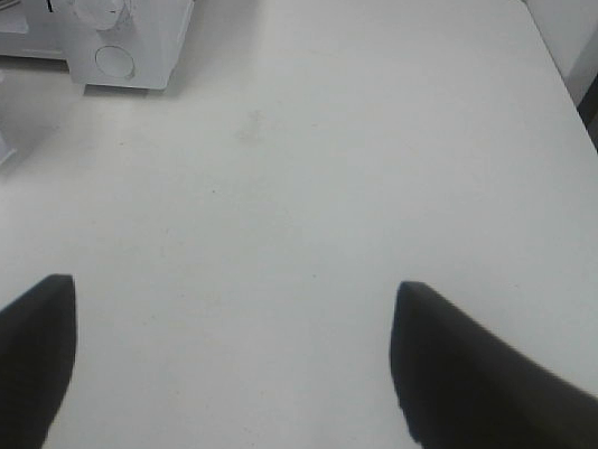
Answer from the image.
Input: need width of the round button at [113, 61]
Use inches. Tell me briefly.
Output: Somewhere near 1.3 in.
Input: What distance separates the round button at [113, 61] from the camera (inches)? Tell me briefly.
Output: That's 20.1 in.
